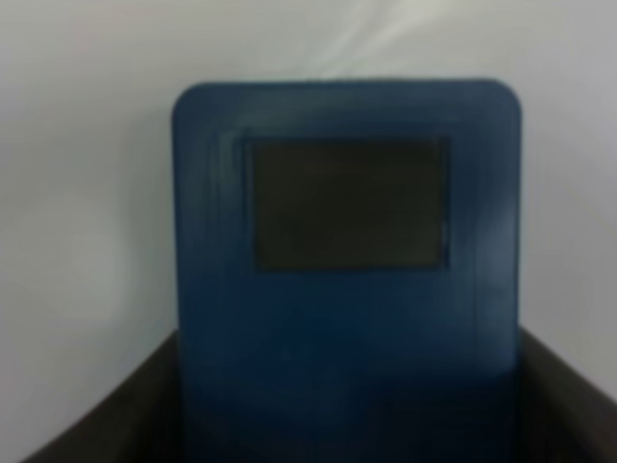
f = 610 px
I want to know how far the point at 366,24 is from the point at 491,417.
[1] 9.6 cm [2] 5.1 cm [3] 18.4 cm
[1] 9.6 cm
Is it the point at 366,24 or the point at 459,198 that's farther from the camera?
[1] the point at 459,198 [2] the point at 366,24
[2] the point at 366,24
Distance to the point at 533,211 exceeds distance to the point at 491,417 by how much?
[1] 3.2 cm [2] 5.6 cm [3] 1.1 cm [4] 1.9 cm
[2] 5.6 cm
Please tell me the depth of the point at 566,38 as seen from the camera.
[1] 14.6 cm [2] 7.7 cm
[1] 14.6 cm
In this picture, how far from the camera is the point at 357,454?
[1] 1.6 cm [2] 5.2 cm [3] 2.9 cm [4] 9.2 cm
[4] 9.2 cm
